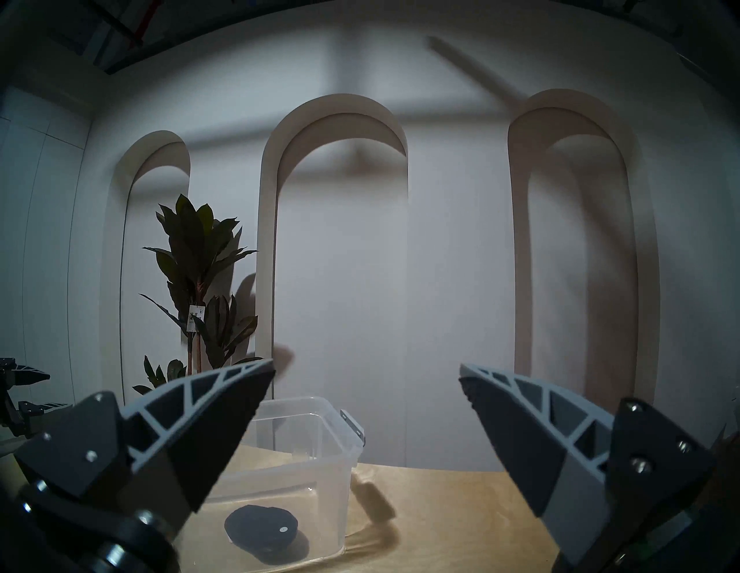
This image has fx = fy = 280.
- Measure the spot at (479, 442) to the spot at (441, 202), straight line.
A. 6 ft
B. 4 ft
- B
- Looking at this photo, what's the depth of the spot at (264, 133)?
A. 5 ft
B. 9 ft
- A
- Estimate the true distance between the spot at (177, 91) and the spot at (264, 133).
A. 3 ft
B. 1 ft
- A
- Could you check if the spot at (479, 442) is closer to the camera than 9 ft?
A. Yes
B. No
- A
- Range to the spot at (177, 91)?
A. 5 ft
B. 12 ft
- A
